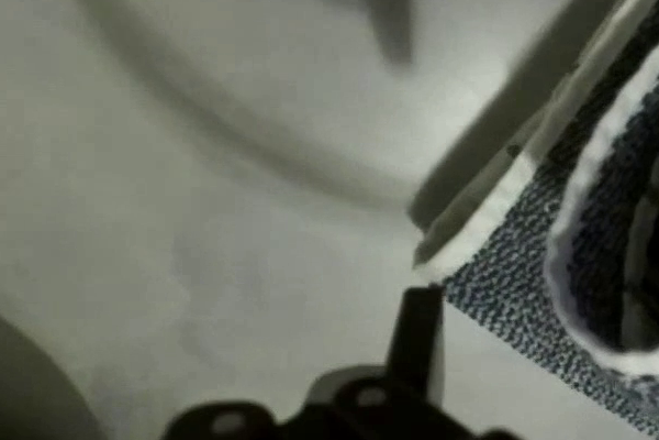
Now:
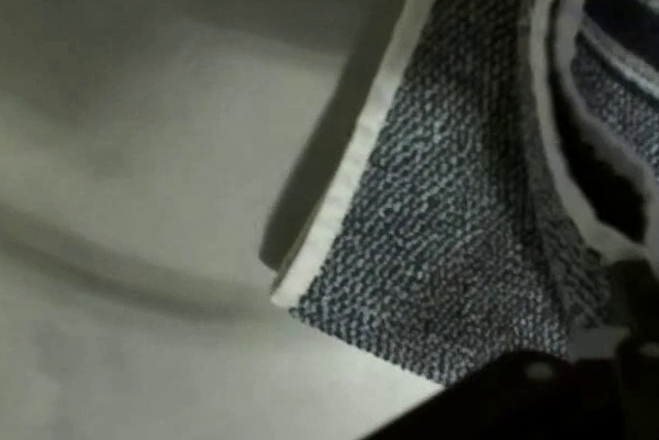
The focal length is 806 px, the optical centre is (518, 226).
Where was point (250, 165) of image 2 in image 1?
[416, 119]
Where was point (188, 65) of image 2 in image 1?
[373, 4]
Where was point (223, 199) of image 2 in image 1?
[381, 148]
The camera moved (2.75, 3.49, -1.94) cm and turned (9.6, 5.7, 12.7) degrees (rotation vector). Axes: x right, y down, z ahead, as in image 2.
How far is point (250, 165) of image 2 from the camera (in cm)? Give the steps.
In image 1: (416, 119)
Lens distortion: small
Corrected for the turn = (416, 119) rotated by (-9.6, -5.7, -12.7) degrees = (328, 287)
Parallax in y = 287 - 165 = 122 px
Pixels from centre = 287 - 226 = 61 px
Depth = (focal length * move down - pixels from centre * move ahead) / parallax = (806 * 3.49 - 61 * (-1.94)) / 122 = (2812.94 - (-118.34)) / 122 = 2931.28 / 122 = 24.0 cm
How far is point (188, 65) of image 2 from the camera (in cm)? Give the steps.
In image 1: (373, 4)
Lens distortion: small
Corrected for the turn = (373, 4) rotated by (-9.6, -5.7, -12.7) degrees = (263, 185)
Parallax in y = 185 - 65 = 120 px
Pixels from centre = 185 - 226 = -41 px
Depth = (focal length * move down - pixels from centre * move ahead) / parallax = (806 * 3.49 - (-41) * (-1.94)) / 120 = (2812.94 - 79.54) / 120 = 2733.4 / 120 = 22.8 cm
